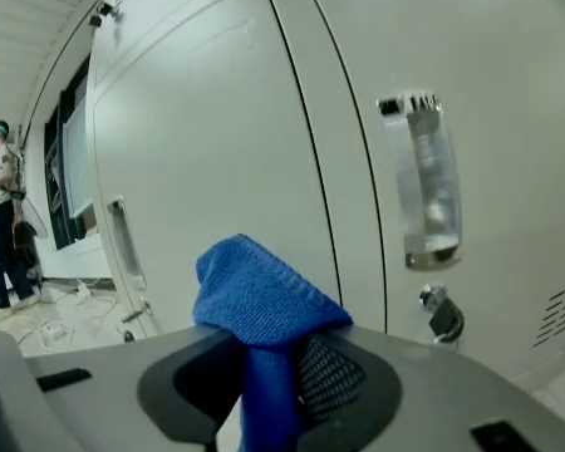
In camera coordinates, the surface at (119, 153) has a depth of 16.4 cm.
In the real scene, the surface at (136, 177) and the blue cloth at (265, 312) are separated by 18.7 cm, point to point.
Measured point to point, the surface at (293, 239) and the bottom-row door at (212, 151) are 9.0 cm apart.
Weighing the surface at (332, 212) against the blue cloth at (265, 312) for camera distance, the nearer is the blue cloth at (265, 312).
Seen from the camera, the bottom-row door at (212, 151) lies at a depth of 13.5 cm.
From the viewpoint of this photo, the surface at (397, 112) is 9.9 cm away.
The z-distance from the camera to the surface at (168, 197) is 15.3 cm.
